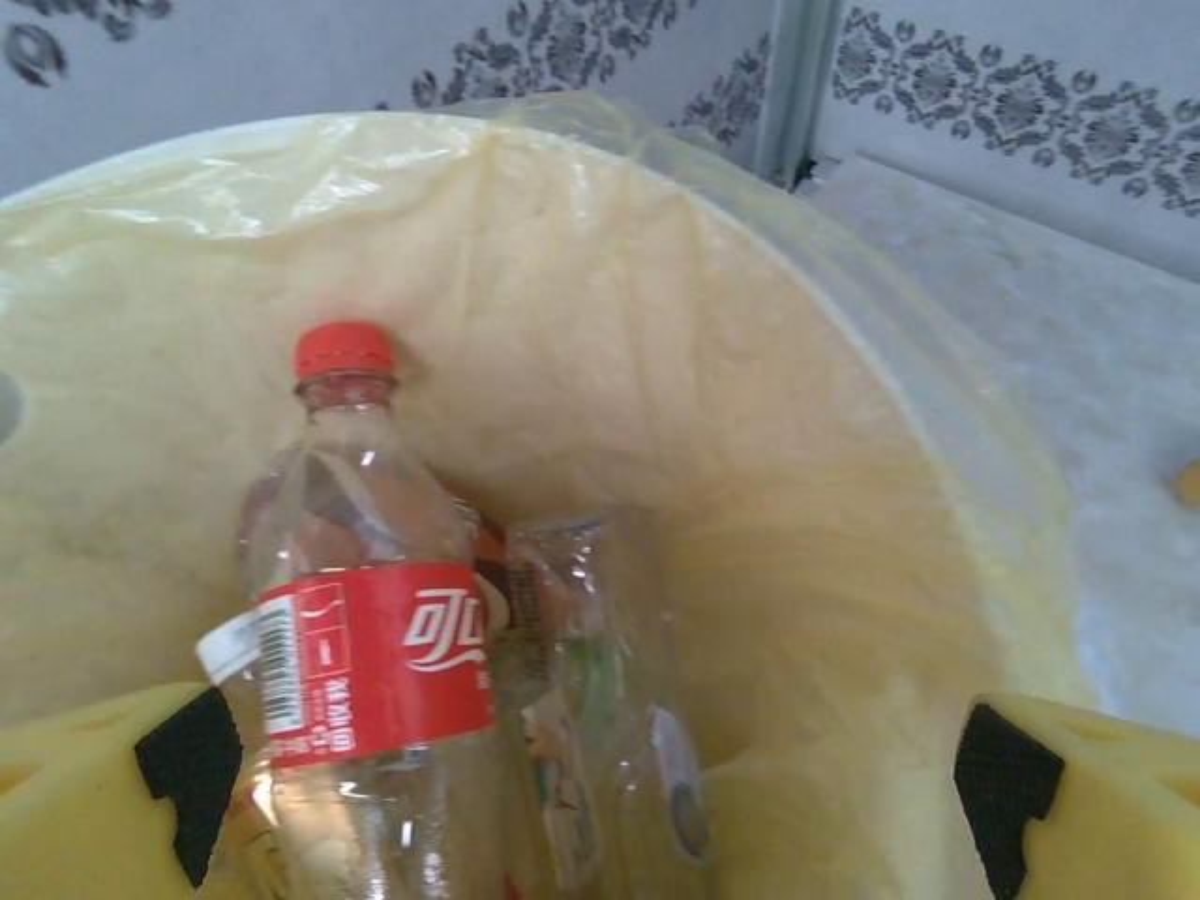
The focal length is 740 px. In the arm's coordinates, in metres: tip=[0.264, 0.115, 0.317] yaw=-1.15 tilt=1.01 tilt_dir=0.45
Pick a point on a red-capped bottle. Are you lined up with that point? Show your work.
Red-capped bottle: pixel (357, 542)
Where the gripper would land if it went straight down: (624, 864)
Offset right in the picture ≈ -0.070 m
Offset up in the picture ≈ 0.066 m
Picture right, in the arm's axes = (cos(yaw), sin(yaw)) = (cos(-1.15), sin(-1.15)) = (0.408, -0.913)
Picture up, in the arm's axes = (-sin(yaw), cos(yaw)) = (0.913, 0.408)
Move = offset right × picture right + offset up × picture up = -0.070 × (0.408, -0.913) + 0.066 × (0.913, 0.408) = (0.032, 0.091) m
Target = tip + move = (0.264, 0.115) + (0.032, 0.091) = (0.296, 0.206) m
Distance to move = √(0.032² + 0.091²) = 0.096 m
Lined up (within 0.02 m)? 0.096 ≥ 0.02, so no
